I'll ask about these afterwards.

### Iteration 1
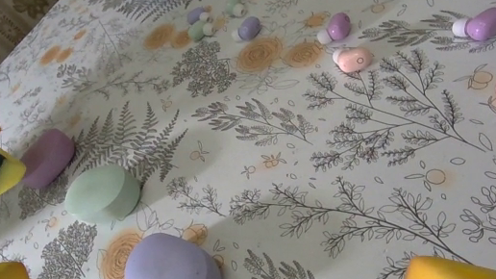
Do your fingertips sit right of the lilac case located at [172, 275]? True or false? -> True.

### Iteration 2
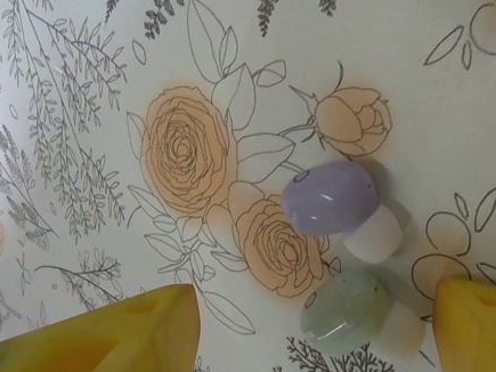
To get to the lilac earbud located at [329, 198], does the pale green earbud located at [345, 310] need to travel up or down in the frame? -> Up.
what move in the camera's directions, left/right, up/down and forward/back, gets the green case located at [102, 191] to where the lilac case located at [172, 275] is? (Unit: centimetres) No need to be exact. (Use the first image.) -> Right 6 cm / down 4 cm / back 7 cm.
